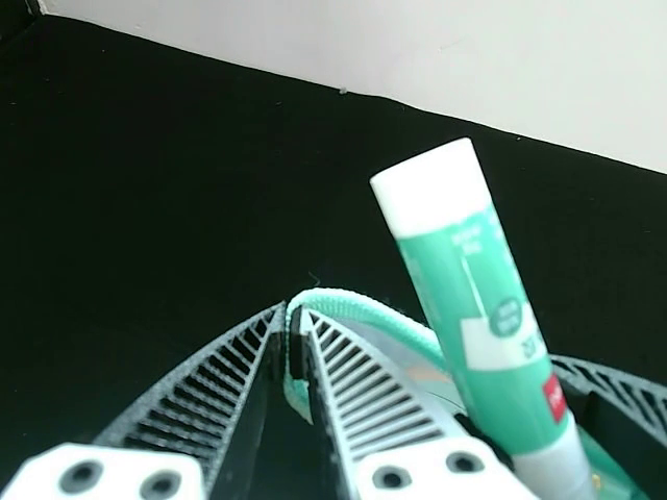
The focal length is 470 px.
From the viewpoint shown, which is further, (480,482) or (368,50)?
(368,50)

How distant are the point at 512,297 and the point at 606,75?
0.458 meters

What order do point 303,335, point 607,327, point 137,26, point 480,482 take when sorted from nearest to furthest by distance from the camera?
point 480,482 → point 303,335 → point 607,327 → point 137,26

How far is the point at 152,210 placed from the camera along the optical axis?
0.370 metres

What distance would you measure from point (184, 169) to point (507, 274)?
1.144 ft

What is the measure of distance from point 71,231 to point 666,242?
0.475m

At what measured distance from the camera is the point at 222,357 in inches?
4.45

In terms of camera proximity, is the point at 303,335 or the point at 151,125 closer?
the point at 303,335

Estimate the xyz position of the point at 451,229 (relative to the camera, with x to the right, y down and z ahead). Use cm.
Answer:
(2.1, -0.4, 8.4)

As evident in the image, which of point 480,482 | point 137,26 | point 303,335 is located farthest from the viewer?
point 137,26

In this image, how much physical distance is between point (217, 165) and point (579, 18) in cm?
34.3

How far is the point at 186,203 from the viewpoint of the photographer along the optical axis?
1.230 ft

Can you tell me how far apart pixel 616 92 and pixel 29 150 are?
0.530 metres

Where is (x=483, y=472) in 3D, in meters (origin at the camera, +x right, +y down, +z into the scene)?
(0.023, 0.034, 0.074)

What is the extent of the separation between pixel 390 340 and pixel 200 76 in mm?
381

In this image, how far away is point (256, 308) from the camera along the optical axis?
346 millimetres

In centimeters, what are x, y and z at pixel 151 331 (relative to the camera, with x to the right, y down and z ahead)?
(-13.0, 5.7, 33.7)

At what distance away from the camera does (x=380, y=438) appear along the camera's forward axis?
3.42 inches

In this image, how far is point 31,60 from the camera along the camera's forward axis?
0.445 m

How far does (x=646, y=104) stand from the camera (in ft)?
1.470

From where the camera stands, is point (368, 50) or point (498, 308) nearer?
point (498, 308)

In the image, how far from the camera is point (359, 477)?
75 millimetres

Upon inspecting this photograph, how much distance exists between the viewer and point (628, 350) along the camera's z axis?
0.341 m
